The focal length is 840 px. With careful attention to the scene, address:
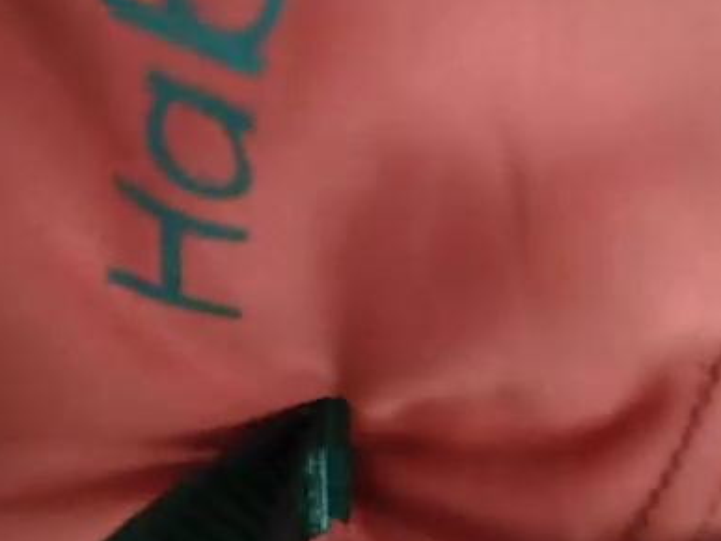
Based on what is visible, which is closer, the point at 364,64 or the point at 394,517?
the point at 364,64

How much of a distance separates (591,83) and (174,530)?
0.071 m

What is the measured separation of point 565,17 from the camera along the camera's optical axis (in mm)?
94

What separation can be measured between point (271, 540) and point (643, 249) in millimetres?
57

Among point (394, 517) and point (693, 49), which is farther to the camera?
point (394, 517)

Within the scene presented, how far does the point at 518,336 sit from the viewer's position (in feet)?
0.366

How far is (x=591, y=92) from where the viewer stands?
9.7cm

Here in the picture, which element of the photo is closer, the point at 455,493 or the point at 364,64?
the point at 364,64

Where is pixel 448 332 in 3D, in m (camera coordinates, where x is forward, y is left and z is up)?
(0.113, -0.012, -0.008)

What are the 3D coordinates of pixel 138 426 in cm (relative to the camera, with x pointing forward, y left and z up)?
(12.2, 3.2, -2.3)

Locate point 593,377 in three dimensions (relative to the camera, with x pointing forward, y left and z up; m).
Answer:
(0.112, -0.031, -0.014)

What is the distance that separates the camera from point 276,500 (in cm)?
10.6

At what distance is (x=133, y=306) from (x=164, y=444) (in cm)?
2.2

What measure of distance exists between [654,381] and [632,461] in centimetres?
1.2

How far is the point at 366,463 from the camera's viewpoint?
0.122 m

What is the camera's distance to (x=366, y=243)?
0.358 ft

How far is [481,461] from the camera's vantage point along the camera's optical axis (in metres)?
0.118

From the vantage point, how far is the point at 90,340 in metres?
0.117

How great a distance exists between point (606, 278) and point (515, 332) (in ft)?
0.047

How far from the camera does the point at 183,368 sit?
0.119 metres

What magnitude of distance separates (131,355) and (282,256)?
0.027 metres
